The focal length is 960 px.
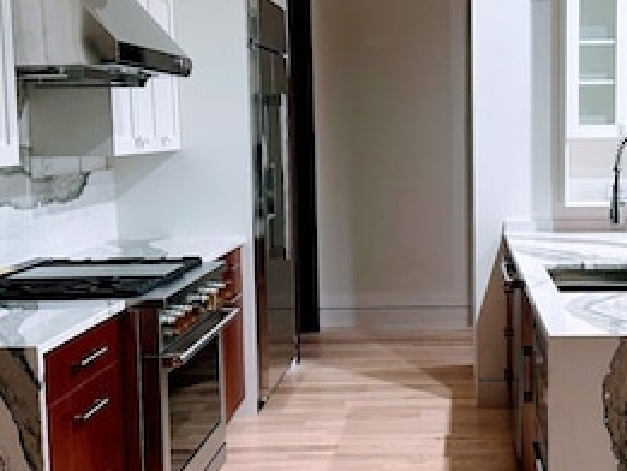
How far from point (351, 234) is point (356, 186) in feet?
1.08

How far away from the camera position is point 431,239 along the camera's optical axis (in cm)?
649

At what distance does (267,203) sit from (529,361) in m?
1.96

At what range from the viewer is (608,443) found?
7.02 feet

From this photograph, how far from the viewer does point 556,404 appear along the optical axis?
216cm

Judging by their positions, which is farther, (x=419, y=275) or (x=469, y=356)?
(x=419, y=275)

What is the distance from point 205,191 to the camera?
4532 millimetres

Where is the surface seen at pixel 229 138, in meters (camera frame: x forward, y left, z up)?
(4.49, 0.37, 0.44)

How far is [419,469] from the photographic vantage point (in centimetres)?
376

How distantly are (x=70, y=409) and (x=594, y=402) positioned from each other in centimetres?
133

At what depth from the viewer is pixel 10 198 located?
3.59 m

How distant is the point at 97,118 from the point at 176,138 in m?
0.86

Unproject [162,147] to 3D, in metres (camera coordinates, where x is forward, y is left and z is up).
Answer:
(4.19, 0.62, 0.37)

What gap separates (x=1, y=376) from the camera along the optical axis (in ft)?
7.69

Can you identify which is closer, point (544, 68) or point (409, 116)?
point (544, 68)

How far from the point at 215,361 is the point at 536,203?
175 centimetres

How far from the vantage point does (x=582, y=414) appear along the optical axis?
84.4 inches

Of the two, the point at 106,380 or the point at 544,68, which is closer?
the point at 106,380

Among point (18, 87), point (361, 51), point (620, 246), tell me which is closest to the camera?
point (18, 87)

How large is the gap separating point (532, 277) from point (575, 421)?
95 cm

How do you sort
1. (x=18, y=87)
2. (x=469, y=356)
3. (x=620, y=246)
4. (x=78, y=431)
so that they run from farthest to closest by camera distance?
(x=469, y=356)
(x=620, y=246)
(x=18, y=87)
(x=78, y=431)

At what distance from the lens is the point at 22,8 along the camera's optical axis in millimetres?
2952

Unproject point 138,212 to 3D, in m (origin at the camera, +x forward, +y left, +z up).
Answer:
(4.60, 0.79, 0.11)
